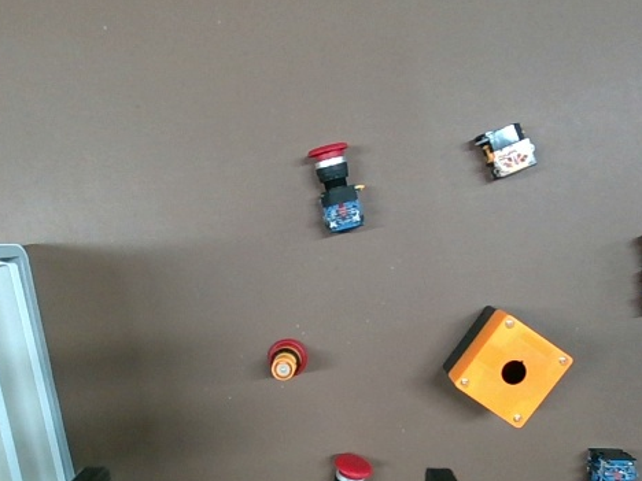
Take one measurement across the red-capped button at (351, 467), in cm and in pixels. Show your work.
True size ≈ 3.5 cm
Opposite edges: (336, 467), (371, 467)
Apparent size = 371 - 336 = 35 px
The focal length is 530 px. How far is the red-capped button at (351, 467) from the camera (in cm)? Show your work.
Depth = focal length × true size / apparent size = 530 × 3.5 / 35 = 53.0 cm
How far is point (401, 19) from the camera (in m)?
0.481
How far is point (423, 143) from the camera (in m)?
0.495
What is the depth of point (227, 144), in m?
0.504
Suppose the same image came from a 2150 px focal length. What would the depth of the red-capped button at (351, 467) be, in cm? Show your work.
Depth = focal length × true size / apparent size = 2150 × 3.5 / 35 = 215.0 cm
